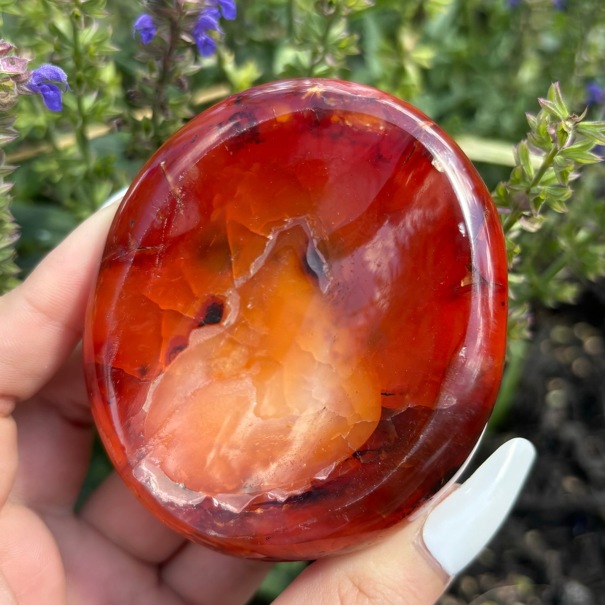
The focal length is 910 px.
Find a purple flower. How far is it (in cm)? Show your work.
Location: (47, 86)
Edges: (41, 65), (59, 111)
Apparent size = sqrt((59 - 41)^2 + (111 - 65)^2) = 49 px
Actual size: about 1.2 cm
Depth = focal length * actual size / apparent size = 910 * 1.2 / 49 = 22.3 cm
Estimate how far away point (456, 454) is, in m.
0.208
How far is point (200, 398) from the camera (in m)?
0.225
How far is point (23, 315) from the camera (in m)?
0.244
